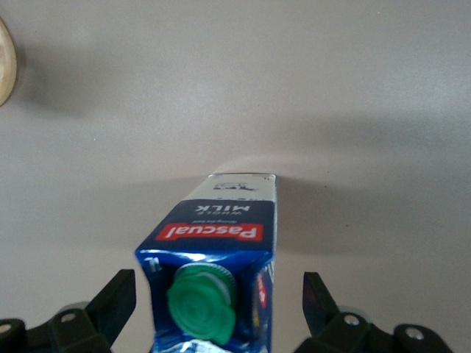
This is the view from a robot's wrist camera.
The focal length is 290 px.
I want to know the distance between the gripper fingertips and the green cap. 1.6 inches
